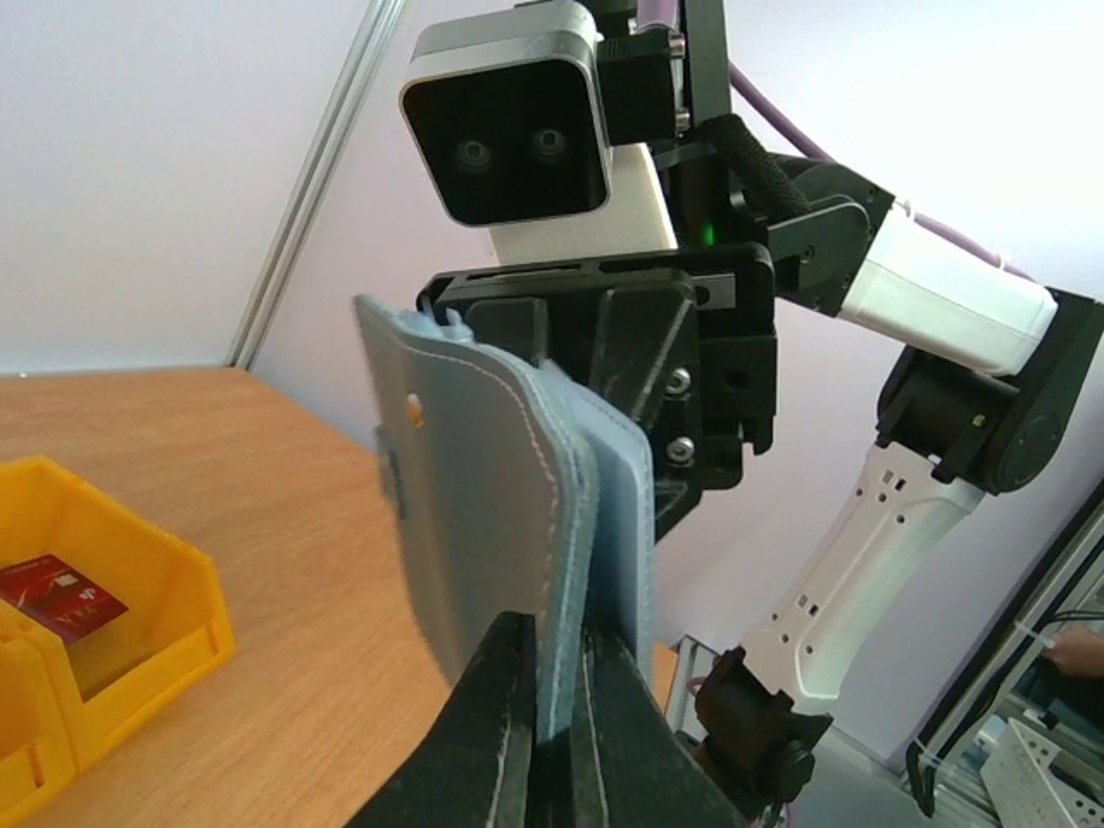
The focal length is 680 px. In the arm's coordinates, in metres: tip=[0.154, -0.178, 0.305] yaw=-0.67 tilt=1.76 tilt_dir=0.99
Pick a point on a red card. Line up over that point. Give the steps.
Red card: pixel (43, 587)
Where the gripper would land: (551, 648)
Error right in the picture ≈ -0.215 m
Error up in the picture ≈ 0.285 m
Picture right, in the arm's axes = (cos(yaw), sin(yaw)) = (cos(-0.67), sin(-0.67)) = (0.784, -0.621)
Picture up, in the arm's axes = (-sin(yaw), cos(yaw)) = (0.621, 0.784)
Move = error right × picture right + error up × picture up = -0.215 × (0.784, -0.621) + 0.285 × (0.621, 0.784) = (0.008, 0.357) m
New position = tip + move = (0.154, -0.178) + (0.008, 0.357) = (0.162, 0.179) m
Distance to move = √(0.008² + 0.357²) = 0.357 m
Lined up to begin with (within 0.02 m)? 0.357 ≥ 0.02, so no
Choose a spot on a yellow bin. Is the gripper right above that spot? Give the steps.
Yellow bin: pixel (75, 699)
Where the gripper would land: (551, 648)
Error right in the picture ≈ -0.139 m
Error up in the picture ≈ 0.197 m, ignoring height (the point only appears below the landing spot because of the viewpoint)
Picture right, in the arm's axes = (cos(yaw), sin(yaw)) = (cos(-0.67), sin(-0.67)) = (0.784, -0.621)
Picture up, in the arm's axes = (-sin(yaw), cos(yaw)) = (0.621, 0.784)
Move = error right × picture right + error up × picture up = -0.139 × (0.784, -0.621) + 0.197 × (0.621, 0.784) = (0.013, 0.241) m
New position = tip + move = (0.154, -0.178) + (0.013, 0.241) = (0.167, 0.063) m
Distance to move = √(0.013² + 0.241²) = 0.241 m
Lined up (within 0.02 m)? 0.241 ≥ 0.02, so no
